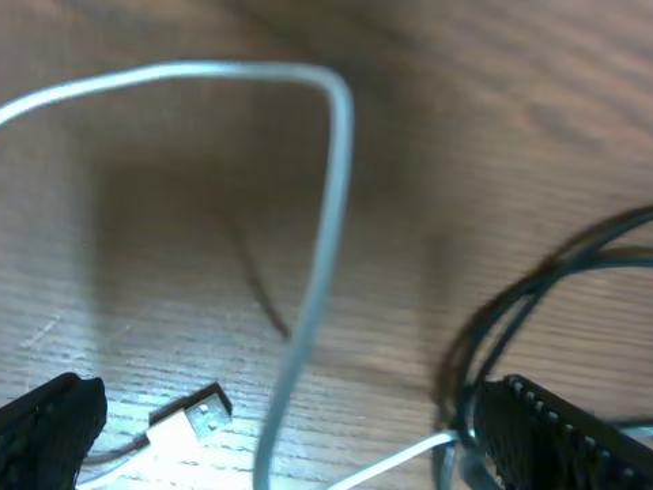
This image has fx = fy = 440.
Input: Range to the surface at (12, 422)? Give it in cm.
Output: about 6.3cm
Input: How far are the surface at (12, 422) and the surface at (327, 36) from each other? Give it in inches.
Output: about 5.7in
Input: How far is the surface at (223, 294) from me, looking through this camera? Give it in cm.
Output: about 15.0cm
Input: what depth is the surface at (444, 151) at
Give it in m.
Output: about 0.171m
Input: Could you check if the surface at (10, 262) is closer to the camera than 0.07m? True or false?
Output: false
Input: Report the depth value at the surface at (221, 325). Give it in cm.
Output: about 15.0cm
